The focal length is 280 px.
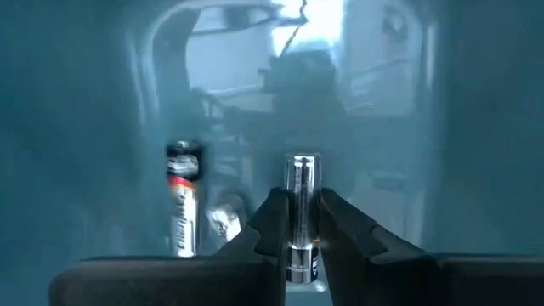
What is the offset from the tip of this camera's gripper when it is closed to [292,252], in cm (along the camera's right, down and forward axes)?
(-0.4, 1.5, -1.2)

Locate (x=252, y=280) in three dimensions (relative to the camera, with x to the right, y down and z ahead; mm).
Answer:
(-3, 16, 35)

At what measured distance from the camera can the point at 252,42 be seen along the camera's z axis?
108 millimetres

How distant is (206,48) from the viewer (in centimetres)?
11.0

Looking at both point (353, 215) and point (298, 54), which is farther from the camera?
point (298, 54)

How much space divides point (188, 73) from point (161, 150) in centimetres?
3.9

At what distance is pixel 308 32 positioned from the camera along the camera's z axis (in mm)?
107

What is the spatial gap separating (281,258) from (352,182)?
6.8 centimetres

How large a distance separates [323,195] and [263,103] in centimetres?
4.6

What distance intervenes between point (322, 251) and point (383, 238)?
2.6 cm

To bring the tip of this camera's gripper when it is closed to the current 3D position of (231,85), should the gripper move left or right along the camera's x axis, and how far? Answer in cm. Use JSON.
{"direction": "left", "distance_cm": 2.8}

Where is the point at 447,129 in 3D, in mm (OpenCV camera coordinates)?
(71, -11, 112)

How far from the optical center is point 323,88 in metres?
0.111

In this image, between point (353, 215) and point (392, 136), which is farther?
point (392, 136)

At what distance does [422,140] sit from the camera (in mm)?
115

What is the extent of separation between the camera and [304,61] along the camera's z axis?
10.9 cm

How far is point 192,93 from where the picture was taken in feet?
0.386

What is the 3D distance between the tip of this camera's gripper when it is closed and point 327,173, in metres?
0.021

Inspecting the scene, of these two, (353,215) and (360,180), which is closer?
(353,215)

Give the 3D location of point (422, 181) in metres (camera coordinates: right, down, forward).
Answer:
(0.064, 0.011, 0.120)

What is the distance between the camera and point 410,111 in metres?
0.110

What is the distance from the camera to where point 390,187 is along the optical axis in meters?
0.121

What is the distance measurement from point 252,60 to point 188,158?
0.049 meters

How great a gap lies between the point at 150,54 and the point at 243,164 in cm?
6.1
